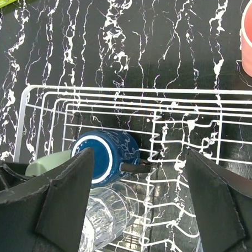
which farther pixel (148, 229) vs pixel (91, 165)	pixel (148, 229)
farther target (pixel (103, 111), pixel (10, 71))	pixel (10, 71)
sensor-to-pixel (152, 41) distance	417 mm
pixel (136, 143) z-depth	377 mm
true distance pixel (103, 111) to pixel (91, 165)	307 mm
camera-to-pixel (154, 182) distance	391 mm
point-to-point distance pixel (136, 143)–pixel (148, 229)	159 mm
